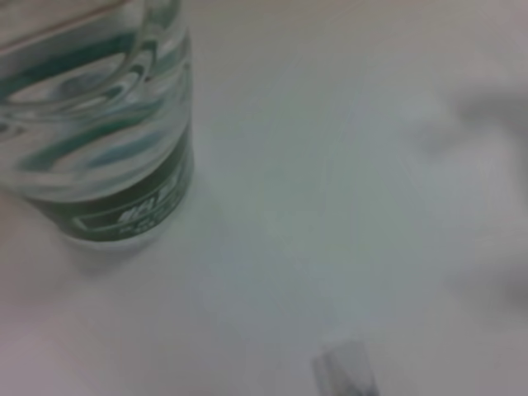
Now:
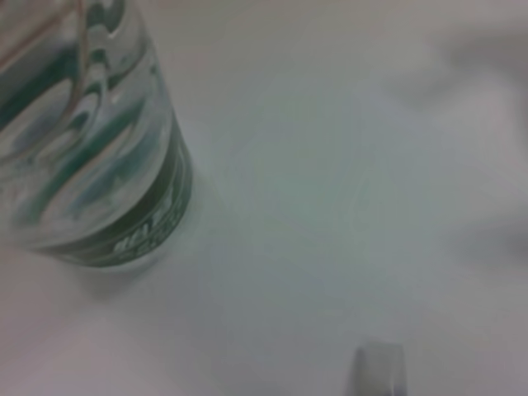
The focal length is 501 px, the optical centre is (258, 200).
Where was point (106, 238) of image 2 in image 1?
[116, 204]
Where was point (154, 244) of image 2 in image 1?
[152, 223]
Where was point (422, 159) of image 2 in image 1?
[404, 177]
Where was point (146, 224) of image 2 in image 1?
[153, 198]
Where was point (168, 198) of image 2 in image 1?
[175, 177]
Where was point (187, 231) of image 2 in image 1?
[179, 219]
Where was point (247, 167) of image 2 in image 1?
[243, 166]
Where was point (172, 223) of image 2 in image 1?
[172, 205]
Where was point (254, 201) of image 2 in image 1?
[246, 198]
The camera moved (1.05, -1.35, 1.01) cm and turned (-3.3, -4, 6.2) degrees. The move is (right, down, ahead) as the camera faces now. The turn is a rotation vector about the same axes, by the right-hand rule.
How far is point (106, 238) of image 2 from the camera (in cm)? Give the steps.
Same point in image 1: (116, 204)
Lens distortion: small
With the camera's turn undone = (116, 204) rotated by (3.3, 4, -6.2) degrees = (153, 189)
Parallax in y = 189 - 238 = -49 px
Pixels from centre = 189 - 200 = -11 px
Depth = (focal length × move down - pixels from centre × move ahead) / parallax = (501 × (-1.35) - (-11) × 1.01) / (-49) = (-676.35 - (-11.11)) / (-49) = -665.24 / (-49) = 13.6 cm
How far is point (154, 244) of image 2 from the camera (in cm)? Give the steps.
Same point in image 1: (152, 223)
Lens distortion: small
With the camera's turn undone = (152, 223) rotated by (3.3, 4, -6.2) degrees = (190, 203)
Parallax in y = 203 - 244 = -41 px
Pixels from centre = 203 - 200 = 3 px
Depth = (focal length × move down - pixels from centre × move ahead) / parallax = (501 × (-1.35) - 3 × 1.01) / (-41) = (-676.35 - 3.03) / (-41) = -679.38 / (-41) = 16.6 cm
